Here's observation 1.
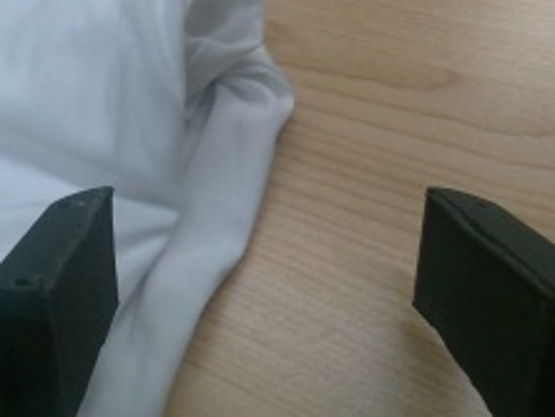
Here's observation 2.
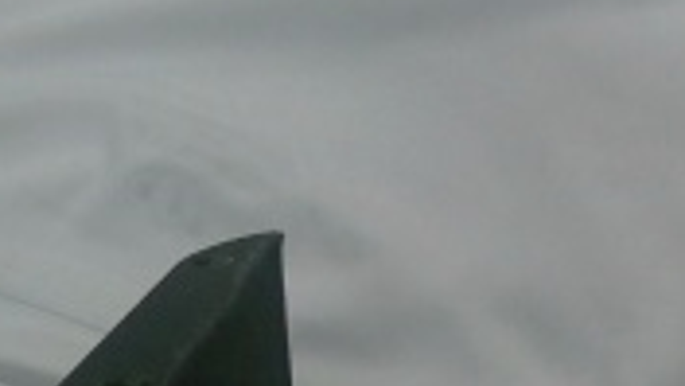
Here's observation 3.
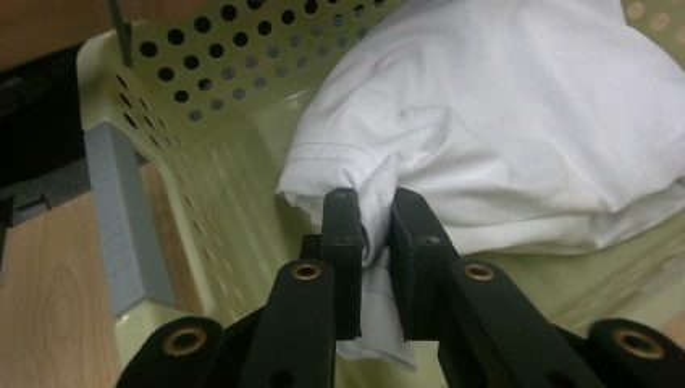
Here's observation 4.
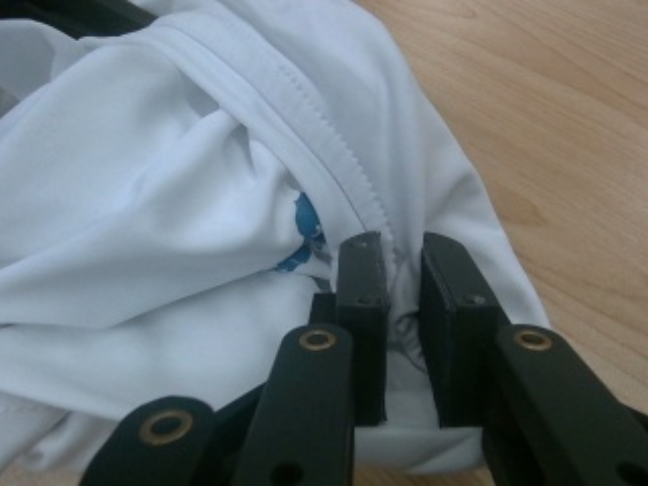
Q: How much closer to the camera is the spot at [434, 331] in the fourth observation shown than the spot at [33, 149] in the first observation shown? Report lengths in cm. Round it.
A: 3 cm
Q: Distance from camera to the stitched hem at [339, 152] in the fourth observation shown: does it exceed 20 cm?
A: No
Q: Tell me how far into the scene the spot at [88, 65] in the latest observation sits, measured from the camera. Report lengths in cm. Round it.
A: Approx. 11 cm
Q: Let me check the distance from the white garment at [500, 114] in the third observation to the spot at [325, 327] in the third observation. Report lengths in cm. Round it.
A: Approx. 12 cm
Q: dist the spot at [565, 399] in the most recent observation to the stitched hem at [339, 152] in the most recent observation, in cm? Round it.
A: Approx. 7 cm
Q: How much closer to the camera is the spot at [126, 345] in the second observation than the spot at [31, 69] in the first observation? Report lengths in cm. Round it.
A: 4 cm
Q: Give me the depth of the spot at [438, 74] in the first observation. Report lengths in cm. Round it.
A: Approx. 15 cm
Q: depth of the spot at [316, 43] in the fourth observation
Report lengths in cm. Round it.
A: Approx. 10 cm
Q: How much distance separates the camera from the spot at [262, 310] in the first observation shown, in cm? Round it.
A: Approx. 12 cm
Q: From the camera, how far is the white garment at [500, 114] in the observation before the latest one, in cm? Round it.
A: Approx. 14 cm
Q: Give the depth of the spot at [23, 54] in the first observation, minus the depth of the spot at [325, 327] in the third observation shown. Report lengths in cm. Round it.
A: 6 cm
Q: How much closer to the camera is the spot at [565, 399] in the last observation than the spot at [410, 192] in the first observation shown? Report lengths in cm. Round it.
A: 8 cm
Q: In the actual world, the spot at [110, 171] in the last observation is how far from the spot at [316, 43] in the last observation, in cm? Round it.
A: Approx. 6 cm
